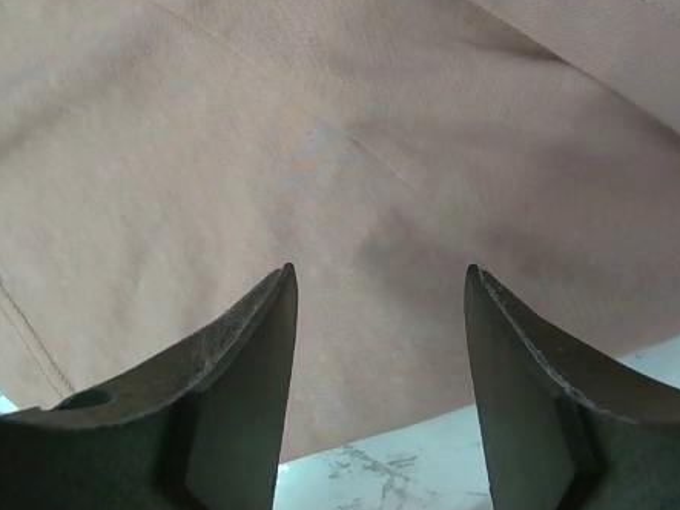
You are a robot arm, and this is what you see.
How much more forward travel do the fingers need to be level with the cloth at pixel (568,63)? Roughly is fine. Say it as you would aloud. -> four centimetres
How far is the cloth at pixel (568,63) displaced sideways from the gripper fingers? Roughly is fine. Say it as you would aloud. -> right: five centimetres
